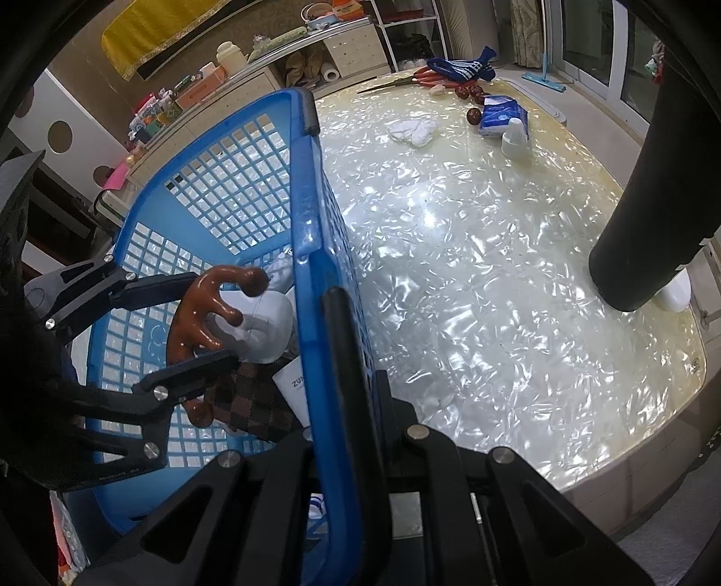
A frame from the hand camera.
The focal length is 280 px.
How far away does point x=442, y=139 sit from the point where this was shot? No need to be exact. approx. 26 centimeters
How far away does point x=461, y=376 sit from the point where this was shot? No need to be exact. approx. 17 centimeters
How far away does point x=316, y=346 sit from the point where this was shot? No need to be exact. approx. 6 centimeters
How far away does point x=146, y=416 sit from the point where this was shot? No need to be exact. approx. 8 centimeters
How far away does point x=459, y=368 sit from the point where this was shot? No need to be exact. approx. 17 centimeters
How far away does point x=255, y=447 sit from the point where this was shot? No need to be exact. approx. 19 centimeters
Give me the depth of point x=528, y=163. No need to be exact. approx. 21 centimeters
